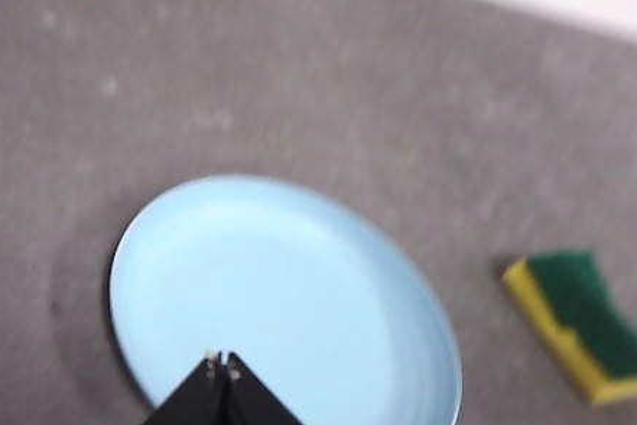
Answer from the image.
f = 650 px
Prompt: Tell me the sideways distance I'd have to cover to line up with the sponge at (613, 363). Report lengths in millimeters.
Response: Right 251 mm

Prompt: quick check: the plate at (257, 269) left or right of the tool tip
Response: Right

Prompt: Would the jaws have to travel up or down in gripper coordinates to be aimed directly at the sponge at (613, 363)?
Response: Down

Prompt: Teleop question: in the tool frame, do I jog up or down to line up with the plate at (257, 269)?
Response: Down

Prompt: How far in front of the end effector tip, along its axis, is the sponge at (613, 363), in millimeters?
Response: ~255 mm

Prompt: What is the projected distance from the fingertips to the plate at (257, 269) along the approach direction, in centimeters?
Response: ~25.1 cm

